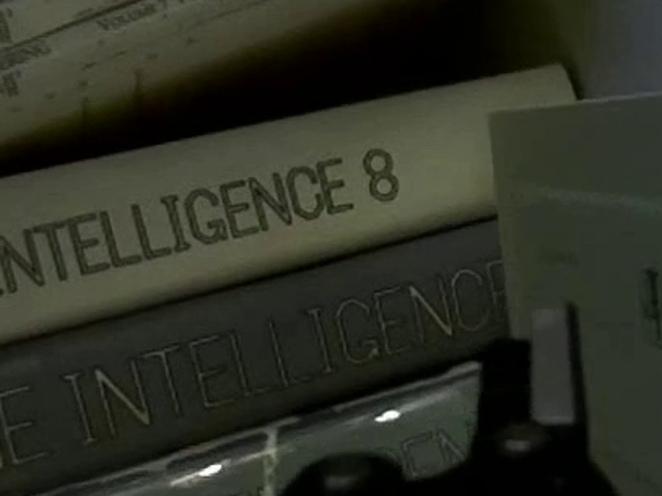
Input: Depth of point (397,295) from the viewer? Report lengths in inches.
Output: 12.5 inches
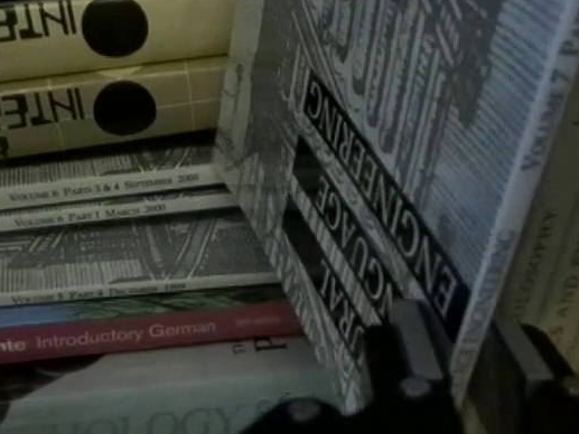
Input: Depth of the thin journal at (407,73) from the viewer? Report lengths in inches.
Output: 6.4 inches
